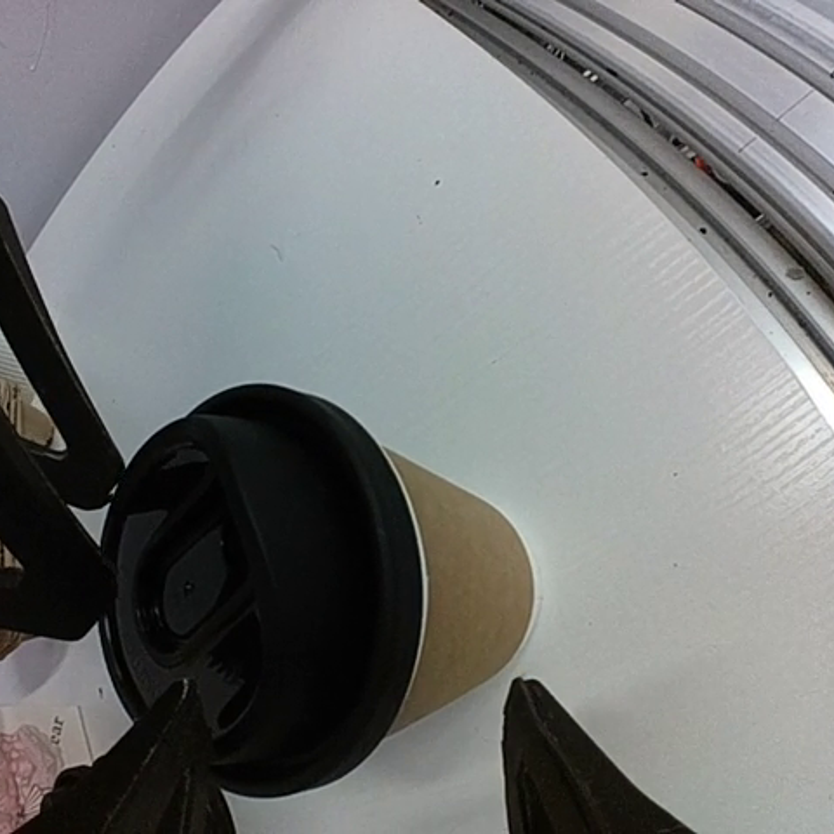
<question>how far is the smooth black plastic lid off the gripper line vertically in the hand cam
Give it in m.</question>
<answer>0.030 m up in the wrist view.</answer>
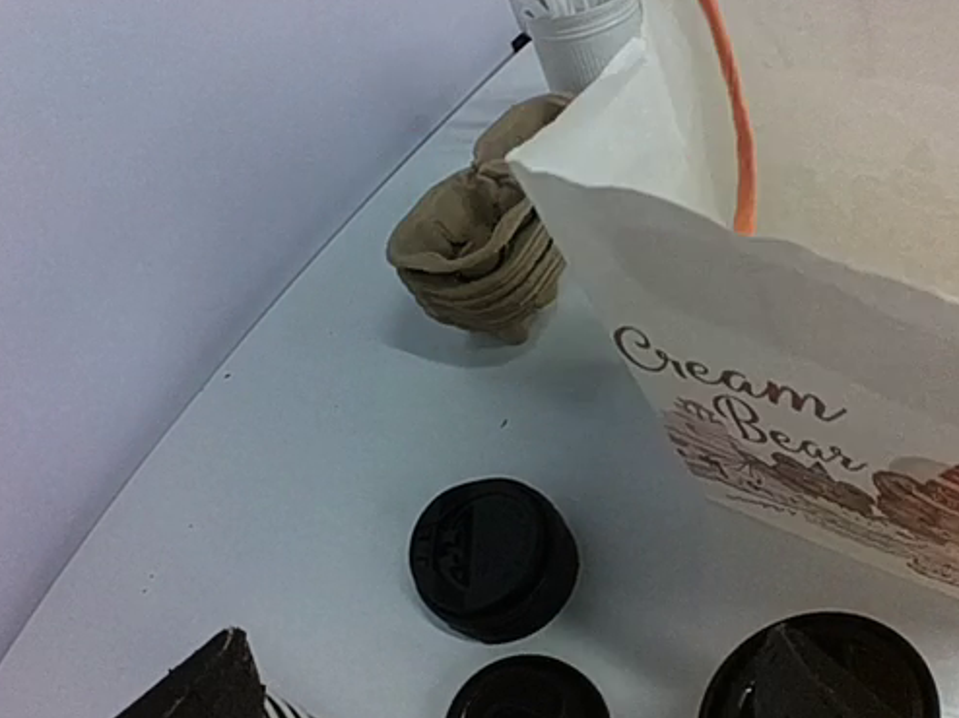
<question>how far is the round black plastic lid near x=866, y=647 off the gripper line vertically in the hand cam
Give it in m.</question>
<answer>0.093 m down in the wrist view.</answer>
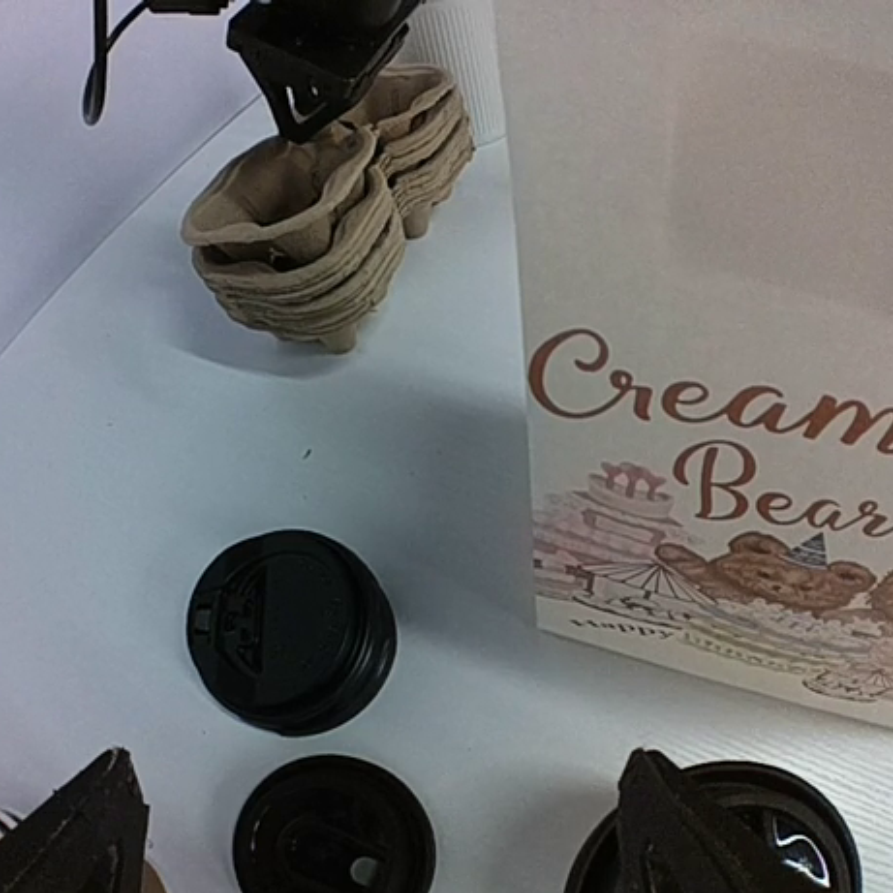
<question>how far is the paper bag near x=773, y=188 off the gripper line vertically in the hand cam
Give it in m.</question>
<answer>0.088 m up in the wrist view.</answer>
